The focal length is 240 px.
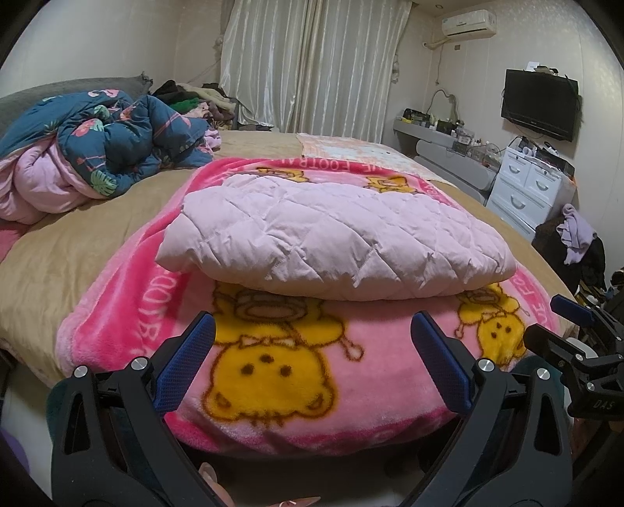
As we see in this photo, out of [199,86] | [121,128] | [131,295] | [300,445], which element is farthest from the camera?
[199,86]

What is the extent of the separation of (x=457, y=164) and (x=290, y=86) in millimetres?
2010

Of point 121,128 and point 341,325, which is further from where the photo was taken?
point 121,128

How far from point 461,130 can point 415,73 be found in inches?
46.56

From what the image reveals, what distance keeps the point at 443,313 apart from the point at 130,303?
1.472 ft

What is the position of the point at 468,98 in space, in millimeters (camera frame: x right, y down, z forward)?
(1705, -1622, 1806)

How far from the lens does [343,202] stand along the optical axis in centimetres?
35.4

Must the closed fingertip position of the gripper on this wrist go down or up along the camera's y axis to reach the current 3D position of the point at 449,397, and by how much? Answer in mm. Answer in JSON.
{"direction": "down", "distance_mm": 24}

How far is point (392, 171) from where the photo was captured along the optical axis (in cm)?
88.4

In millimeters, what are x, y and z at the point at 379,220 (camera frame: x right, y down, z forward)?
(94, -38, 324)

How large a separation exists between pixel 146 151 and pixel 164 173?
122 millimetres

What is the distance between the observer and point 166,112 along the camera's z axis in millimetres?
697

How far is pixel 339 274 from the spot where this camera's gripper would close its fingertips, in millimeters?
148

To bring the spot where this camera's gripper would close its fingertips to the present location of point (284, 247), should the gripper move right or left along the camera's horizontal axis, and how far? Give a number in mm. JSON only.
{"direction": "left", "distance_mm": 30}

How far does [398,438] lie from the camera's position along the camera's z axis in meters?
0.228

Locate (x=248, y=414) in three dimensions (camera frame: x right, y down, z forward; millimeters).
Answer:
(-68, 177, 206)

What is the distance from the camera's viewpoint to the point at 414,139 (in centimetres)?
261.1

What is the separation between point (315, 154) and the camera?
113.7 cm

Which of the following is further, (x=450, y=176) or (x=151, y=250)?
(x=450, y=176)

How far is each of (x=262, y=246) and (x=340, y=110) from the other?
9.645 feet

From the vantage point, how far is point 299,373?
9.57 inches

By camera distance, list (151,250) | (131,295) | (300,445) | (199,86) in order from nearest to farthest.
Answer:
(300,445)
(131,295)
(151,250)
(199,86)

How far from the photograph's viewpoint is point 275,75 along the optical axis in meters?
2.279

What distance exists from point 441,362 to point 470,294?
37.0 cm

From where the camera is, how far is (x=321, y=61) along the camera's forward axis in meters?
2.205

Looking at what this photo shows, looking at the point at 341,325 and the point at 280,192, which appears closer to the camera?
the point at 341,325

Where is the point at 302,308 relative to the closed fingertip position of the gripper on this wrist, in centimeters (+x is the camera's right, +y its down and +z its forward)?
(-1.2, 4.4, 17.8)
